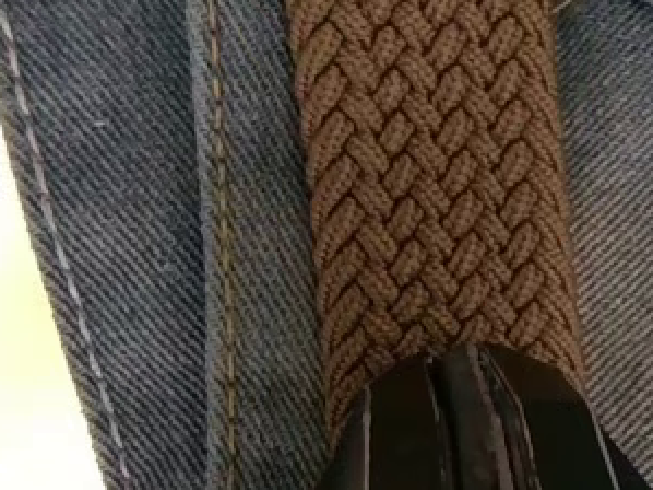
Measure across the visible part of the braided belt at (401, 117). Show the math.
Physical span ≈ 2.7 cm
Opposite edges: (301, 128), (555, 102)
Apparent span = √((555 - 301)² + (128 - 102)²) = 255 px
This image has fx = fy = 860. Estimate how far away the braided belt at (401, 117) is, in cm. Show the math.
Distance = focal length · physical span / apparent span = 860 · 2.7 / 255 = 9.1 cm
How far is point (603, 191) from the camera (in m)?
0.096
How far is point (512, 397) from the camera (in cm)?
7.4
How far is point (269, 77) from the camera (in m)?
0.090
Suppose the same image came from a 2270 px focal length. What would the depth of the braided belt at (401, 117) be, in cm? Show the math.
Distance = focal length · physical span / apparent span = 2270 · 2.7 / 255 = 24.0 cm
